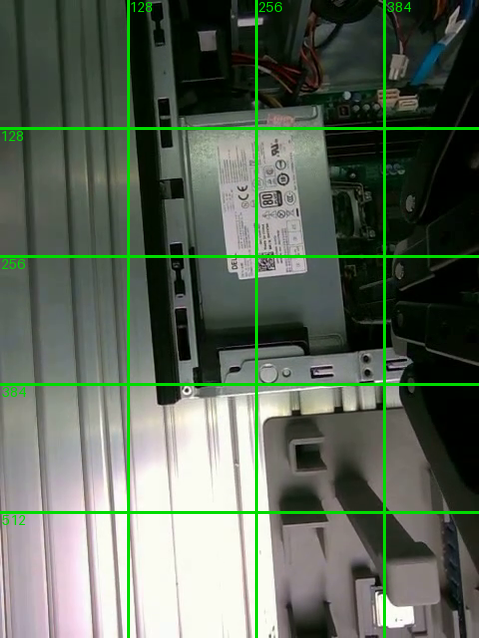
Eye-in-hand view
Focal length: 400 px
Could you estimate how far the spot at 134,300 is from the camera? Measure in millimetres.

369 mm.

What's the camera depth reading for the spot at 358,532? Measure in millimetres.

283 mm.

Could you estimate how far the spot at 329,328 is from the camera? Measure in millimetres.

213 mm.

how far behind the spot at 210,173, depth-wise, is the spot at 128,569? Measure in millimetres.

149 mm.

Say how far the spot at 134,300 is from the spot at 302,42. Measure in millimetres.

257 mm.

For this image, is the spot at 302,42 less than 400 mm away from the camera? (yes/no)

Yes.

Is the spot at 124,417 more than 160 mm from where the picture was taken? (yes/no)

Yes.

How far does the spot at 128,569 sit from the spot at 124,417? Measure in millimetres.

141 mm.

